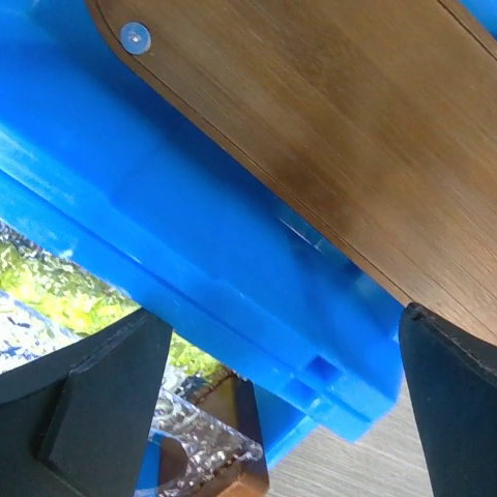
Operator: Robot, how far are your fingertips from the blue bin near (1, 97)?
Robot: Around 0.098 metres to the blue bin near (1, 97).
